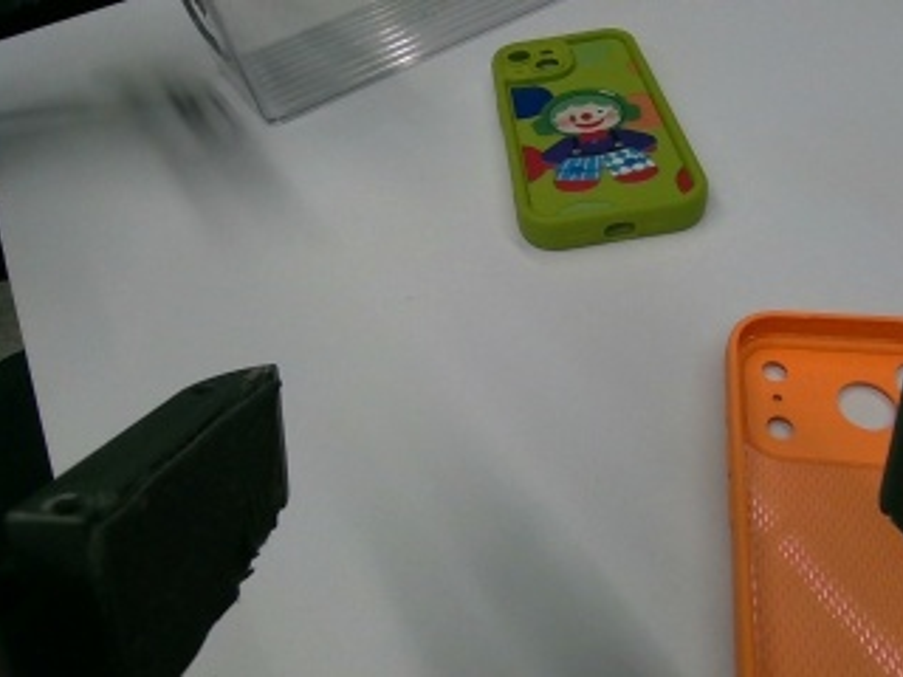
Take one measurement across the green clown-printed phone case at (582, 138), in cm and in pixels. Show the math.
Real size ≈ 7.3 cm
Edge pixels: (508, 151), (675, 123)
Apparent size = sqrt((675 - 508)^2 + (151 - 123)^2) = 169 px
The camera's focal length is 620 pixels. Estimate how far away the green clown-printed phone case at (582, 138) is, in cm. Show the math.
Depth = focal length * real size / apparent size = 620 * 7.3 / 169 = 26.8 cm
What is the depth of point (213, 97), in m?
0.356
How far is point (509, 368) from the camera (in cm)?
20.9
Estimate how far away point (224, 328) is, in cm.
23.8
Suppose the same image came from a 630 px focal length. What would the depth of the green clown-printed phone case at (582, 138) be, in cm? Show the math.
Depth = focal length * real size / apparent size = 630 * 7.3 / 169 = 27.2 cm
